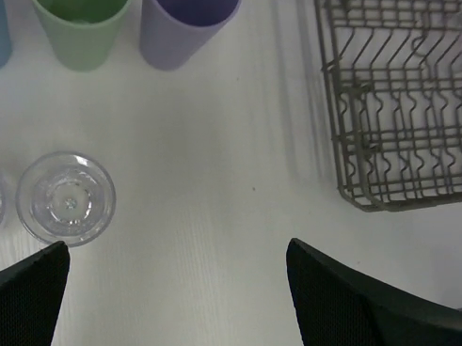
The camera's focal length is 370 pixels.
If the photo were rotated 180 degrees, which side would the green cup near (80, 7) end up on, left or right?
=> right
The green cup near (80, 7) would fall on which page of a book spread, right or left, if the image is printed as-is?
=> left
